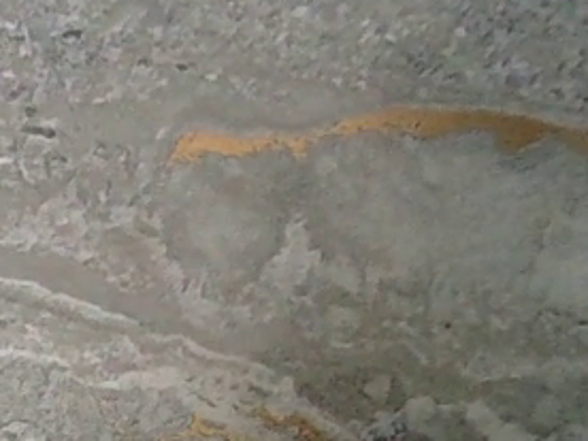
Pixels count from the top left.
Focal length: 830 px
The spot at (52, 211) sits 3.8 in from the camera.
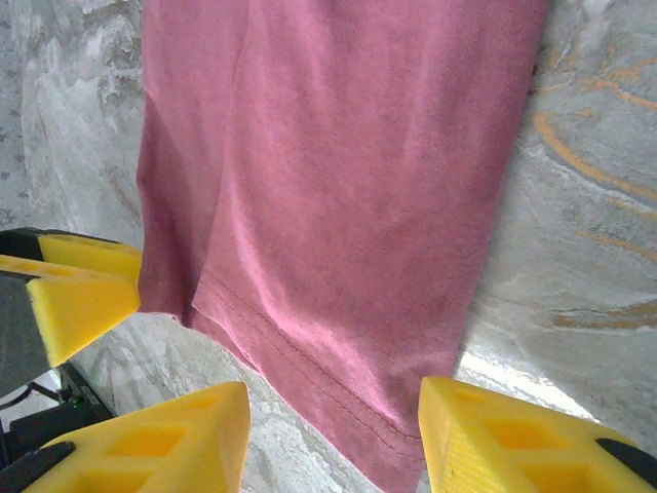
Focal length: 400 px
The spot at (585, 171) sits 3.6 in from the camera.
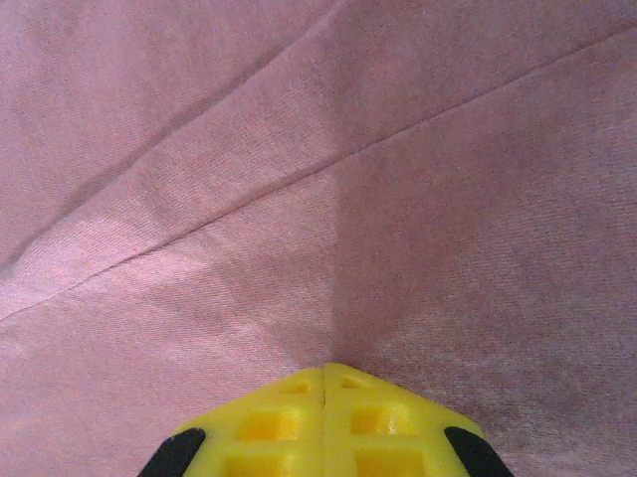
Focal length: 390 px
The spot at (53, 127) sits 4.4 in from the camera.
